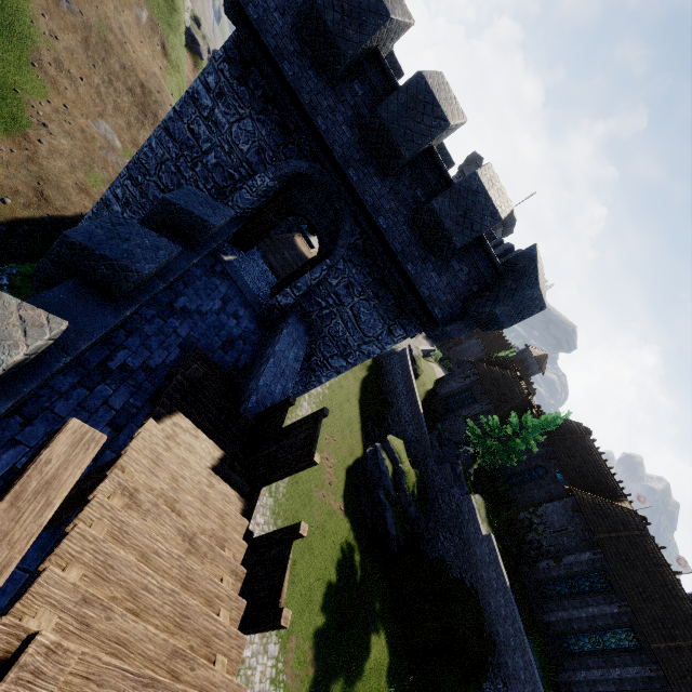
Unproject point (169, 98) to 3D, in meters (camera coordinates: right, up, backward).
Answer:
(-15.25, 21.31, -29.84)

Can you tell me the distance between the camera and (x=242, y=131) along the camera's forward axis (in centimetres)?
1008

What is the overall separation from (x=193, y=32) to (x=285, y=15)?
179ft

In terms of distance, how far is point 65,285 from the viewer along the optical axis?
18.6 ft

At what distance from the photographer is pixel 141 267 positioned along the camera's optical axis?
231 inches

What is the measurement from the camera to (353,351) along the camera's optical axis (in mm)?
11734

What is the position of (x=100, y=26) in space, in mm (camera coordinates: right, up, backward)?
(-18107, 23519, -25469)

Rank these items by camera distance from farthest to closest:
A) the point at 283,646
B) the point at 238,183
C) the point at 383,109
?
the point at 283,646 > the point at 238,183 > the point at 383,109

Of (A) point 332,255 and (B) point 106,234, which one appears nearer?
(B) point 106,234

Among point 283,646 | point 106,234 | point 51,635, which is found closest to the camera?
point 51,635

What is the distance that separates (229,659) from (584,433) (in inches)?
1524

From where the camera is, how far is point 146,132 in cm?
2717

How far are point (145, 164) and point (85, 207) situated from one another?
12.0 metres

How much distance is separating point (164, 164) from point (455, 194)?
9087 mm

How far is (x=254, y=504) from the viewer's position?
547cm

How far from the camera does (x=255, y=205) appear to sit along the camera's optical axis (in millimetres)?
11492

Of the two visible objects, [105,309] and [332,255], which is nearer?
[105,309]

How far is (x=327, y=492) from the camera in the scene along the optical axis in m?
25.0

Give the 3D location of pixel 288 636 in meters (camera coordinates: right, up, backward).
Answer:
(-2.91, -14.60, -17.41)

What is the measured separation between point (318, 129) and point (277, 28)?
243 centimetres

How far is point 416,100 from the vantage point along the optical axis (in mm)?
7922

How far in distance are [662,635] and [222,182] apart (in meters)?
33.8
